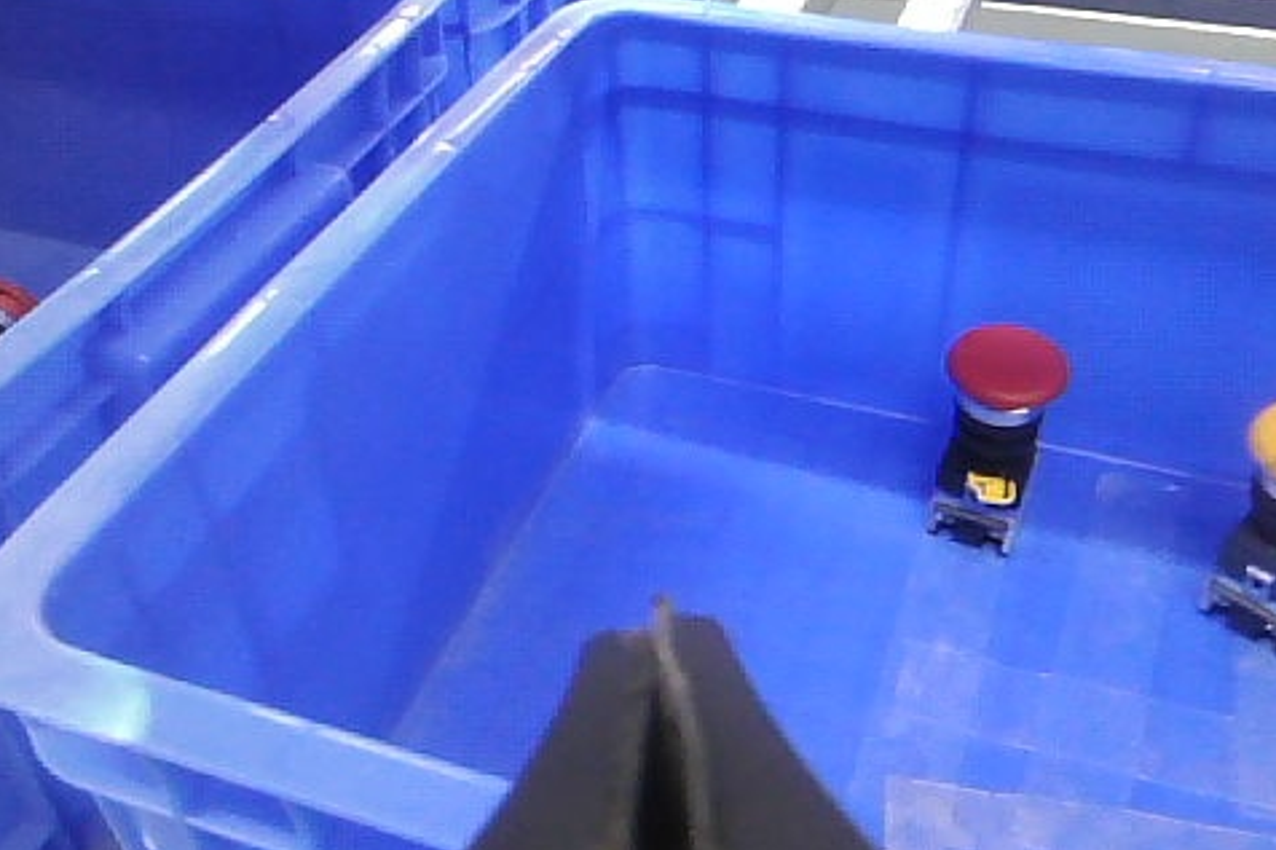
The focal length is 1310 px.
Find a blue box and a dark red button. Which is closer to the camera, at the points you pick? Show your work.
Blue box: at (628, 328), depth ≈ 51.9 cm
Dark red button: at (1003, 366), depth ≈ 41.4 cm
Compare the depths: 41.4 < 51.9
Closer: dark red button
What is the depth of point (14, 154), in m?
0.599
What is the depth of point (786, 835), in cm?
8.0
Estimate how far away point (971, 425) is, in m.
0.420
